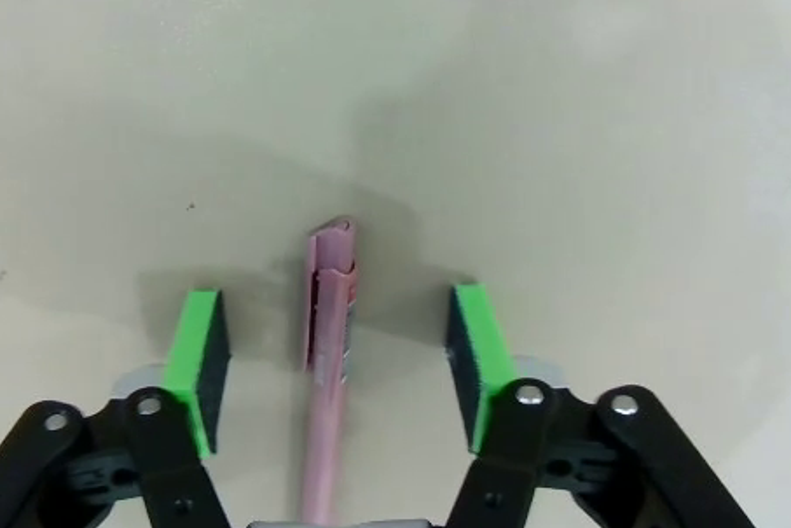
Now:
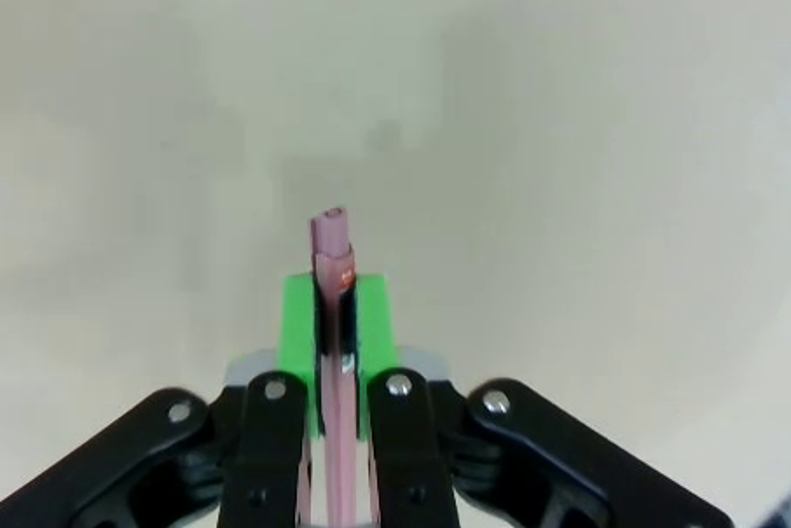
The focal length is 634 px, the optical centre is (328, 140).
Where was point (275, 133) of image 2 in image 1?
[122, 260]
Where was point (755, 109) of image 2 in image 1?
[750, 163]
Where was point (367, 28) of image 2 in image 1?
[215, 120]
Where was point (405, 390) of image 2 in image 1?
on the gripper
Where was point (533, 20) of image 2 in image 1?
[441, 85]
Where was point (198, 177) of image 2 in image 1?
[45, 313]
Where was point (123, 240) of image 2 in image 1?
out of view
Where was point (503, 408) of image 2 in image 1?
on the gripper
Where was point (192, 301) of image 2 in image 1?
hidden
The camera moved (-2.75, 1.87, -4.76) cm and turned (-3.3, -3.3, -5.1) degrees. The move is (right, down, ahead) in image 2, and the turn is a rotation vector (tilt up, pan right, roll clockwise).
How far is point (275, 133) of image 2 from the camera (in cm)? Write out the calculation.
Same point in image 1: (122, 260)
Lens distortion: too large to triangulate
Depth: about 20.3 cm
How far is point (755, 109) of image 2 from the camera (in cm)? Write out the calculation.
Same point in image 1: (750, 163)
Lens distortion: too large to triangulate
Depth: about 18.2 cm
